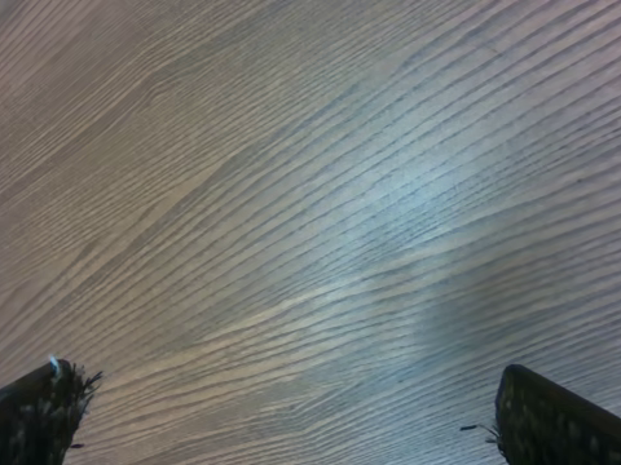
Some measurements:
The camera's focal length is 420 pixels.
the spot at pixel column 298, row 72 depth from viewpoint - 312 mm
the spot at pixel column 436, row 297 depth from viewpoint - 284 mm
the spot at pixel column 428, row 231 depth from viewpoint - 285 mm
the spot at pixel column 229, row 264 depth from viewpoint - 329 mm
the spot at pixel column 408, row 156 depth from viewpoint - 289 mm
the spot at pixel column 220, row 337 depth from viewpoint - 332 mm
